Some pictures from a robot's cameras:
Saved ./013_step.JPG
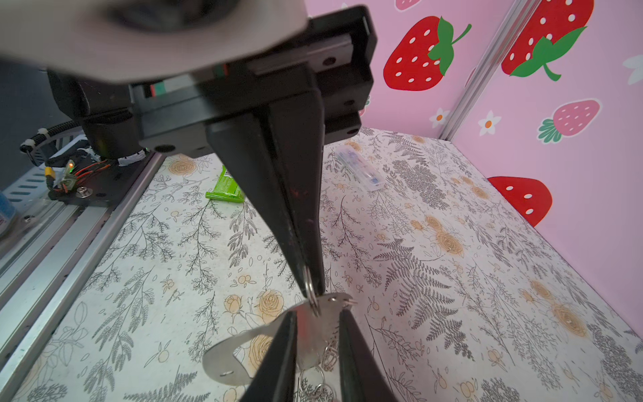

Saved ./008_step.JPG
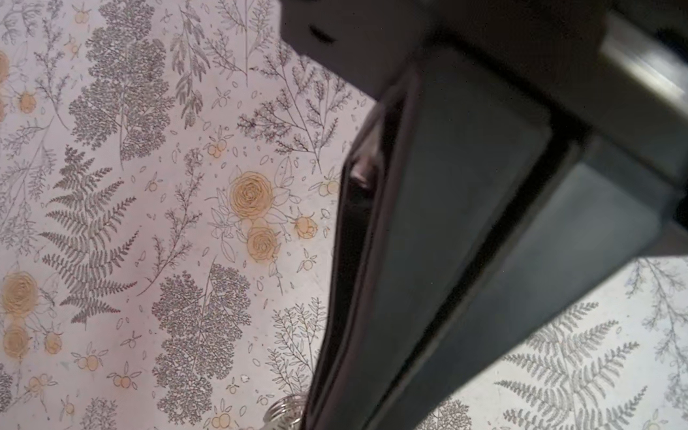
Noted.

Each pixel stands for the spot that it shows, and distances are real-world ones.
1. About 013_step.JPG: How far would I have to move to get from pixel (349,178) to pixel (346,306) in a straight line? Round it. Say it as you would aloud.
Thirty-three centimetres.
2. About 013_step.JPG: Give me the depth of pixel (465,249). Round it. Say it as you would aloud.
Thirty-seven centimetres.
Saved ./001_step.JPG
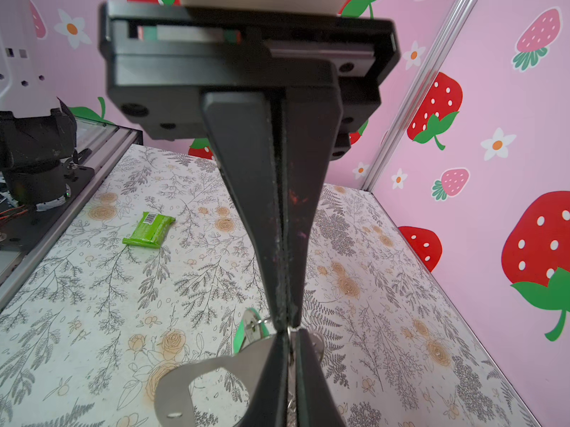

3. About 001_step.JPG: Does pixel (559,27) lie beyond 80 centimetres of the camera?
No.
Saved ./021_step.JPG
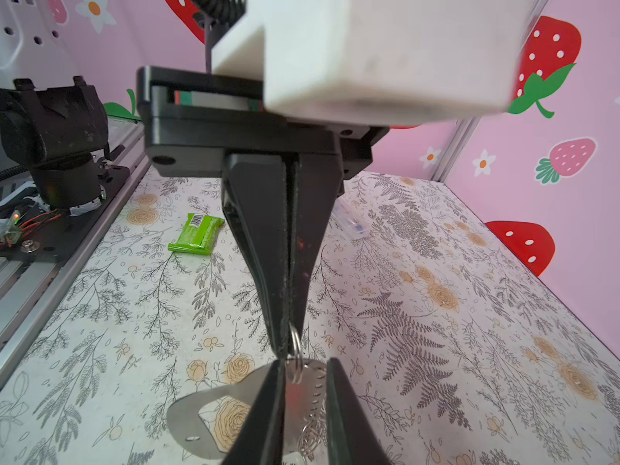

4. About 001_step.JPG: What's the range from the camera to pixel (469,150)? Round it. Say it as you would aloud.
Fifty-five centimetres.
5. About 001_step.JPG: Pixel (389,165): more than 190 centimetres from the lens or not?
No.
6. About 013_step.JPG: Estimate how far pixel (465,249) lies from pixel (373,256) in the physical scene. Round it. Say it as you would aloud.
Seventeen centimetres.
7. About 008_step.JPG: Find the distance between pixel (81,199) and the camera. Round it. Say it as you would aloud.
Forty centimetres.
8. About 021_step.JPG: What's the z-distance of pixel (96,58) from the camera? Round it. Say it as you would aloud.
Fifty-one centimetres.
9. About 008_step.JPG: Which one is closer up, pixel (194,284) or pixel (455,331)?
Pixel (455,331).
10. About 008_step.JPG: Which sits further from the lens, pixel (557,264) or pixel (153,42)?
Pixel (153,42).
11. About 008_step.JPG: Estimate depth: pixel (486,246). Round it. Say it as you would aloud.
Seven centimetres.
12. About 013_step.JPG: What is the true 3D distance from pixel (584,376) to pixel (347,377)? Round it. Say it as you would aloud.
Thirty-eight centimetres.
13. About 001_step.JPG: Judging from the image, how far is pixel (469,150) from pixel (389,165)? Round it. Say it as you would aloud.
Twenty-five centimetres.
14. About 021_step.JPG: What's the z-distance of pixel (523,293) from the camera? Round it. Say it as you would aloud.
Forty-five centimetres.
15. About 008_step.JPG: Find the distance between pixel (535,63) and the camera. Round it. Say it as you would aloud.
Seven centimetres.
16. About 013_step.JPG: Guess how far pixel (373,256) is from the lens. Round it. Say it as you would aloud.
Thirty-two centimetres.
